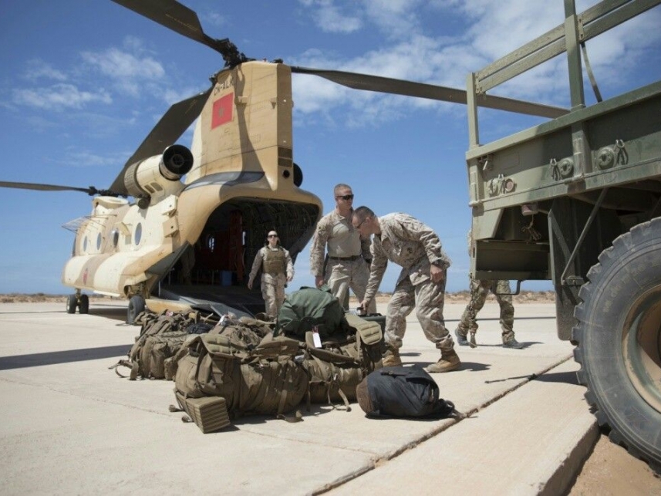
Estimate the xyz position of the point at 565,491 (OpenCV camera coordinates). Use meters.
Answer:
(0.99, 1.03, 2.11)

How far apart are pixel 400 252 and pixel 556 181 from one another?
183cm

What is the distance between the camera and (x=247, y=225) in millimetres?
10861

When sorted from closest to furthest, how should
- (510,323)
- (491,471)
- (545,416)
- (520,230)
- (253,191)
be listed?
(491,471)
(545,416)
(520,230)
(510,323)
(253,191)

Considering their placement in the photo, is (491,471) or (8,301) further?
(8,301)

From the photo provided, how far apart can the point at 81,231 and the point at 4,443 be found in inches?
525

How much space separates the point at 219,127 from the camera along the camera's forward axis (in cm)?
944

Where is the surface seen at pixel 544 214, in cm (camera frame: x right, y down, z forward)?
(152, -24, 353)

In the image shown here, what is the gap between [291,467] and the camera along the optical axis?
2071 mm

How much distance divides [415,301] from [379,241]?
2.09ft

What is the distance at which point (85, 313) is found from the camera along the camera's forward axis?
14.2 meters

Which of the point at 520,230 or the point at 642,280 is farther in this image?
the point at 520,230

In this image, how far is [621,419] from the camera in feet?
7.49

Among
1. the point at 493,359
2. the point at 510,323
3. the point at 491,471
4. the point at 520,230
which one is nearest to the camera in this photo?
the point at 491,471

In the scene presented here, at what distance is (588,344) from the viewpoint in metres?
2.49

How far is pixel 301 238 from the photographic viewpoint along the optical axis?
967 cm

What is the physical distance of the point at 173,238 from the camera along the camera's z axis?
8.98 meters

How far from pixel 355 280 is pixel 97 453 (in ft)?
13.4

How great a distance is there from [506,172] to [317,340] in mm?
1649

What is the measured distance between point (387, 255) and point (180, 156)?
648cm

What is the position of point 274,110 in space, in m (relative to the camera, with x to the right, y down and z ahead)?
(-0.95, -2.33, 8.47)

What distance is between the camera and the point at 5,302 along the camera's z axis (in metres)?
26.3

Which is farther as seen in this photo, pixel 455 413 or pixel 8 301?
pixel 8 301
